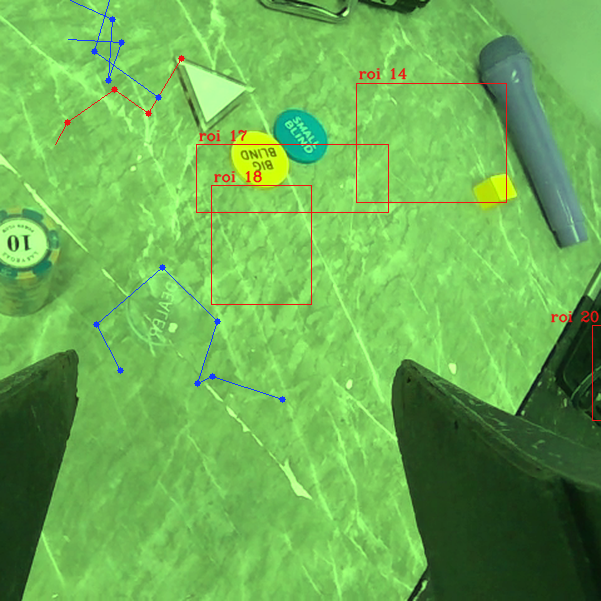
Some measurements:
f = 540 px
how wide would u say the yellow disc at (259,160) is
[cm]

5.1 centimeters

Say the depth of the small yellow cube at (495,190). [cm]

51.7 centimeters

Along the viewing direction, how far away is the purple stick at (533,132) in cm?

56.1 centimeters

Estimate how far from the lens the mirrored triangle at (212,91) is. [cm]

43.5 centimeters

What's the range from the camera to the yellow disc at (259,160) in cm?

43.6 centimeters

